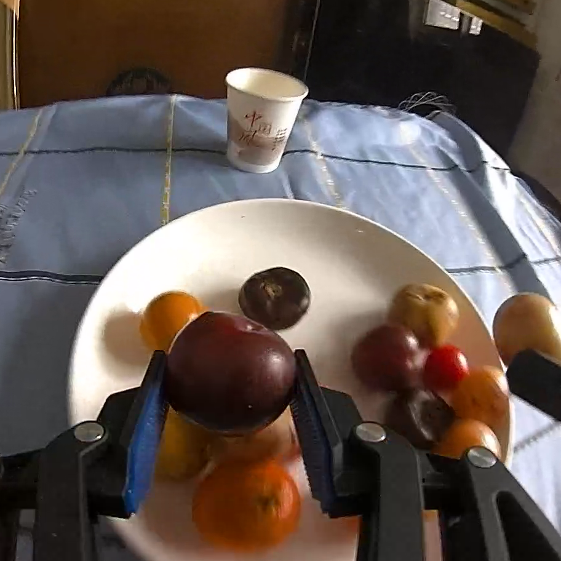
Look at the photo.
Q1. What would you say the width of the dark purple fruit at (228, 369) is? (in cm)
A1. 3.8

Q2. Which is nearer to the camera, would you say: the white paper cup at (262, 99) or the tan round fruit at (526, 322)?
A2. tan round fruit

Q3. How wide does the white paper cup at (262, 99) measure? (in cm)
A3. 5.9

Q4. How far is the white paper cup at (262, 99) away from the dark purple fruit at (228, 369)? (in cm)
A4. 25.2

